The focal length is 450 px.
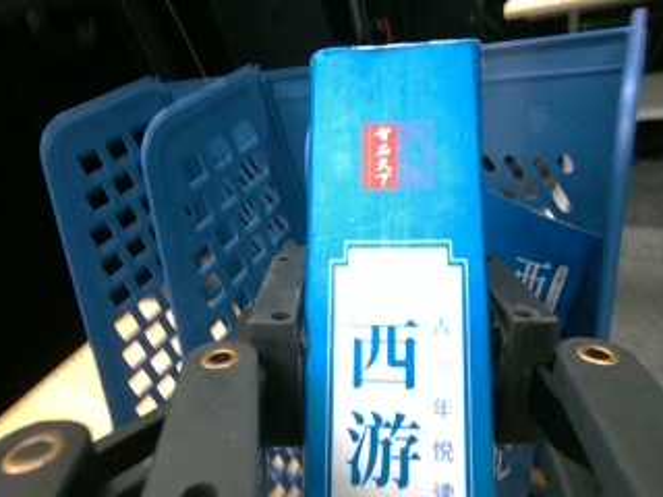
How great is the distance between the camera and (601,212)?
184 millimetres

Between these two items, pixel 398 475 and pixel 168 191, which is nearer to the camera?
pixel 398 475

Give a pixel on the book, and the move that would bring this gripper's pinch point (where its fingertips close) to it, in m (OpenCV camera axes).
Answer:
(392, 208), offset (-0.001, -0.014, -0.032)

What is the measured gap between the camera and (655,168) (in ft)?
5.575

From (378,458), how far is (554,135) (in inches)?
6.09

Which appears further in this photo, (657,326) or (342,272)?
(657,326)

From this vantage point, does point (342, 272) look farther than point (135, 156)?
No

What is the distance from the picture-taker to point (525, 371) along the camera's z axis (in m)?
0.075

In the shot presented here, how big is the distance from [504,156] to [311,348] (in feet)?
0.491

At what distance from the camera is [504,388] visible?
0.250 ft

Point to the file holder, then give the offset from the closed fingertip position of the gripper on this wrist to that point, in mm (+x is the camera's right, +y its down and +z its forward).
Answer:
(218, 218), offset (-67, -21, 107)

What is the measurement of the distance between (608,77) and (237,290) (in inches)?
7.36

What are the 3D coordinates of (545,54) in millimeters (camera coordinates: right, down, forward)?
(80, -72, 165)

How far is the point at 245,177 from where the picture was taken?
0.232 meters

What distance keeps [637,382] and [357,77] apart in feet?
0.218

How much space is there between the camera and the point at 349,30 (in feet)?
5.953

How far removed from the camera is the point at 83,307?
25.1 centimetres

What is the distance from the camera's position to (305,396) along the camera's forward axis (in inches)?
3.08

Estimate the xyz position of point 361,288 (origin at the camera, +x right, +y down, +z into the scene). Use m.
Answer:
(0.005, 0.007, 0.079)
